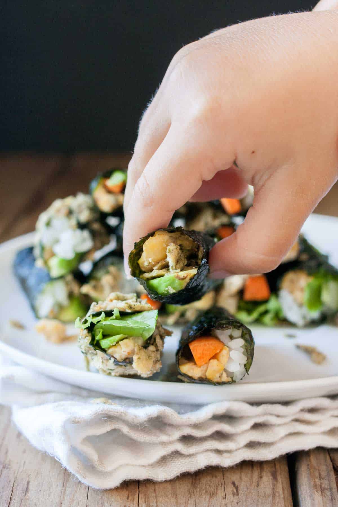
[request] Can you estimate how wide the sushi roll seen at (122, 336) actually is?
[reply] 1.4 in.
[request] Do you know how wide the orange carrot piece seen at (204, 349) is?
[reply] 0.5 in.
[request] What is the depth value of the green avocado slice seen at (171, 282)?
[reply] 12.1 in.
